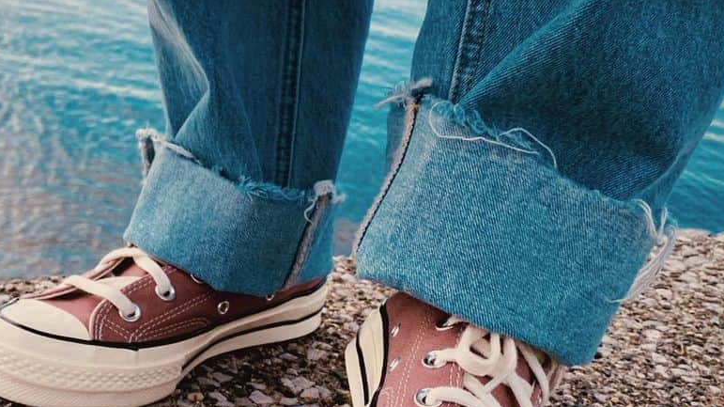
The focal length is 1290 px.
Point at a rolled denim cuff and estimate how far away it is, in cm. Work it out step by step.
Location: (502, 233)
Endpoints: (390, 172), (623, 297)
Span in pixels = √((623 − 390)² + (297 − 172)²) = 264 px
Physical span ≈ 16.6 cm
Depth = focal length × physical span ÷ span in pixels = 1290 × 16.6 ÷ 264 = 81.1 cm
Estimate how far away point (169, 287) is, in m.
0.972
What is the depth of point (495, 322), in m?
0.808
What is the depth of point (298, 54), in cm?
94.2
